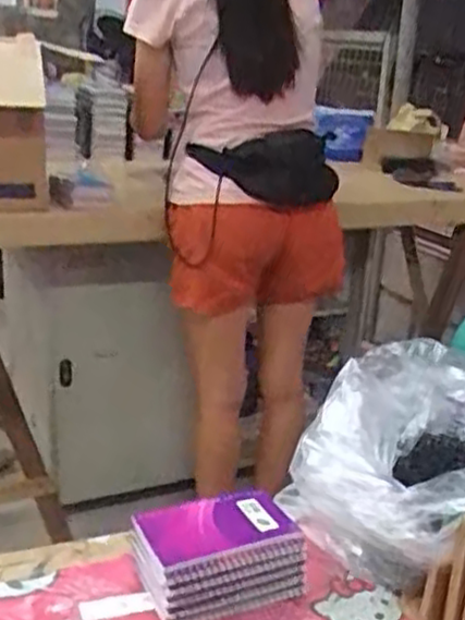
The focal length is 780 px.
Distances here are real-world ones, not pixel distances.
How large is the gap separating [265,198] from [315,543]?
0.859 meters

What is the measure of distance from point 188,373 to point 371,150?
0.886 m

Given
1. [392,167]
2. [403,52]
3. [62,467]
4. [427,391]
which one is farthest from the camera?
[403,52]

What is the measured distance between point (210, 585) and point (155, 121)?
44.55 inches

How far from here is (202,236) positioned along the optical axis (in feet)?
4.961

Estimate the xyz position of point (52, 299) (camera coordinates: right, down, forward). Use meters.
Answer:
(-0.436, -0.024, 1.939)

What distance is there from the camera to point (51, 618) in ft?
2.095

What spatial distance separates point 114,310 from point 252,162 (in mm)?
522

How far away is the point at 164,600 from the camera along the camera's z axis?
629mm

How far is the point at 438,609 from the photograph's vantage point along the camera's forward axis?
25.09 inches

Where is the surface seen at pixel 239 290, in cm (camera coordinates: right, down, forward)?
(1.4, -3.7, 154.1)

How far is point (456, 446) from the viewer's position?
0.770 m

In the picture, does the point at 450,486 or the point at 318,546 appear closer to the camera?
the point at 450,486

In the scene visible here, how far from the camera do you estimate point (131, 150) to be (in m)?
2.111

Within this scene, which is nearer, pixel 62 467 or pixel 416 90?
pixel 62 467

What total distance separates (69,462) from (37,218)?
680mm

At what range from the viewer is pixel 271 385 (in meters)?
1.714

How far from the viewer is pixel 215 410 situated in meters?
1.722

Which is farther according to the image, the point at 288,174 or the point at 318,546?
the point at 288,174

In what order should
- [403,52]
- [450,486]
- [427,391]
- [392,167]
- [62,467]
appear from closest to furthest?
[450,486] < [427,391] < [62,467] < [392,167] < [403,52]

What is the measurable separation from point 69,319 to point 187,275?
475 millimetres

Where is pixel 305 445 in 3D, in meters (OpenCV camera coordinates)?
(0.070, 0.130, 0.743)

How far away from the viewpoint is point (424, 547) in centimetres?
62.2
